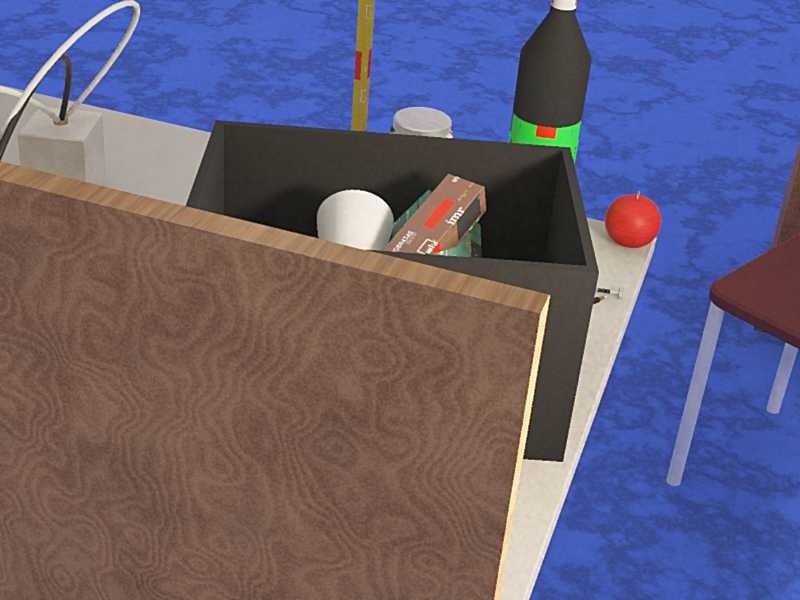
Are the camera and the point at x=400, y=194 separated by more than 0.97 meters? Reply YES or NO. YES
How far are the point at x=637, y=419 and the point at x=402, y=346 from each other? about 2.06 meters
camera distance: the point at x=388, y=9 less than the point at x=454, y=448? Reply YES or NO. NO
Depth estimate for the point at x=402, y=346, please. about 0.67 meters
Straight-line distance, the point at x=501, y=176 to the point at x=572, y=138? about 0.25 meters
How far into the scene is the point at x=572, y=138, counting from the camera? about 1.54 meters
